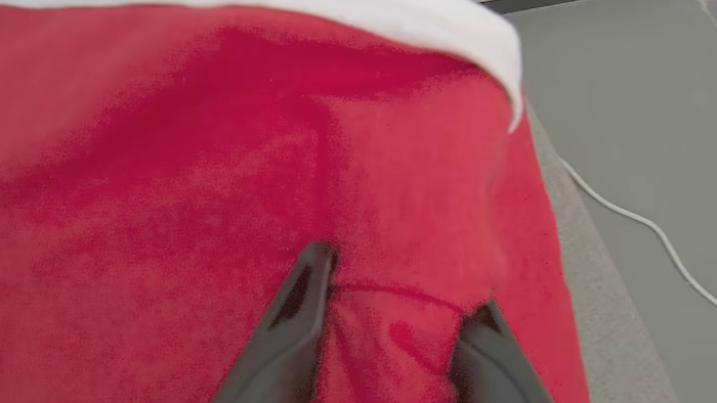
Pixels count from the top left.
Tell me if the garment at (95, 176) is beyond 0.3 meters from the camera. no
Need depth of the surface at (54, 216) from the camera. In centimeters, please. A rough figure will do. 15 centimeters
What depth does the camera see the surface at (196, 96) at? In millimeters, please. 153 millimeters
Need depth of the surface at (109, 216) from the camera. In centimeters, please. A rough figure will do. 15 centimeters
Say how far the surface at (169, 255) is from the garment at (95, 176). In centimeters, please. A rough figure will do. 3 centimeters
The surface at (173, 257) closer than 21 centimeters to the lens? yes
